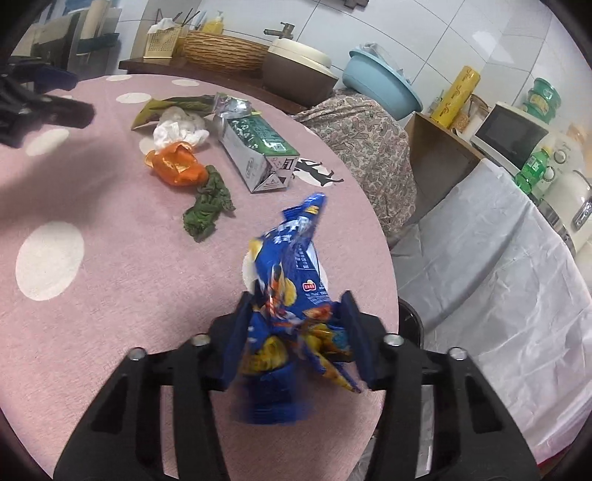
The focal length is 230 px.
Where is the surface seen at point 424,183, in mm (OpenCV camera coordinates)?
(654, -281, 1007)

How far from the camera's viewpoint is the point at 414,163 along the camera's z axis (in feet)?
3.65

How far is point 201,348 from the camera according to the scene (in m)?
0.07

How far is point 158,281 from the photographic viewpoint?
12.4cm

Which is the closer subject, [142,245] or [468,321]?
[142,245]

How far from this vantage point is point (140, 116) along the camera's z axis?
0.597 feet

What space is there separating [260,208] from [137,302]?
13.8cm

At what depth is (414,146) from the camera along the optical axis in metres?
1.05

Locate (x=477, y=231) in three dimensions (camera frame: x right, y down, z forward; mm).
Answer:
(433, -16, 418)

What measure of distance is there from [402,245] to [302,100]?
1.789ft

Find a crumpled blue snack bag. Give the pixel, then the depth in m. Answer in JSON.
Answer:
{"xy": [292, 273], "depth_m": 0.123}

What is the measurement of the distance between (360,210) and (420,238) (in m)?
0.41

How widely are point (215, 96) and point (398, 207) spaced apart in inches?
31.23

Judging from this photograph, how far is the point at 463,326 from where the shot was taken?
1.138ft

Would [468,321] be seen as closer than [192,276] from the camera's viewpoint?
No

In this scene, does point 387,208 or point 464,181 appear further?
point 387,208

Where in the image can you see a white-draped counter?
[500,259]

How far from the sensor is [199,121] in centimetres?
22.6

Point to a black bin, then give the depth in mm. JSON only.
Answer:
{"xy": [411, 318], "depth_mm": 443}

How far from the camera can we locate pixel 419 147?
1043 mm
